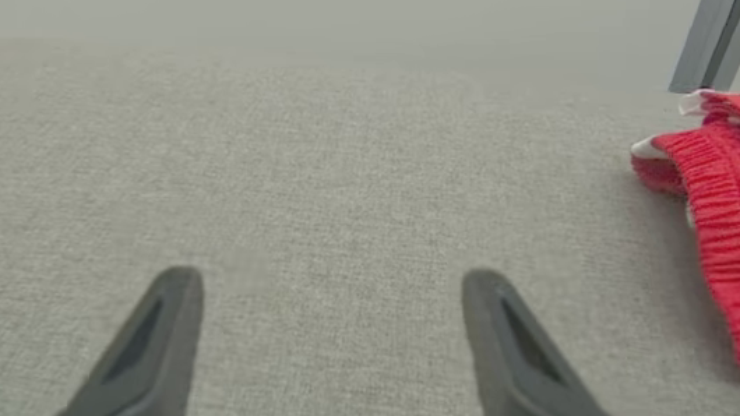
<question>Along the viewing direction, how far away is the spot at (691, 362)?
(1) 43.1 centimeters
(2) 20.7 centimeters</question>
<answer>(2)</answer>
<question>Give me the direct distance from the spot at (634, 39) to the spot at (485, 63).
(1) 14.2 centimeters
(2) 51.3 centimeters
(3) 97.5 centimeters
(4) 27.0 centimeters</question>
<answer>(1)</answer>
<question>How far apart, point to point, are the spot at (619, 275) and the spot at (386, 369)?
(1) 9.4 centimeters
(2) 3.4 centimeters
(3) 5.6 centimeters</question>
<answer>(1)</answer>
